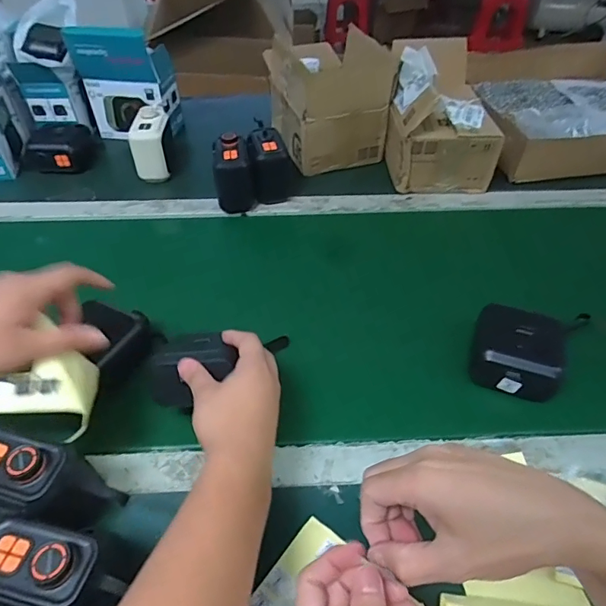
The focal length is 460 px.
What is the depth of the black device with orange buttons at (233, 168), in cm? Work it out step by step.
Endpoints: (225, 133), (240, 213)
Actual size ~ 12.9 cm
Apparent size = sqrt((240 - 225)**2 + (213 - 133)**2) = 81 px
Distance = focal length * actual size / apparent size = 460 * 12.9 / 81 = 73.3 cm
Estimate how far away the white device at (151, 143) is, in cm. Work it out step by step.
Endpoints: (147, 105), (150, 182)
Actual size ~ 13.1 cm
Apparent size = sqrt((150 - 147)**2 + (182 - 105)**2) = 77 px
Distance = focal length * actual size / apparent size = 460 * 13.1 / 77 = 78.3 cm
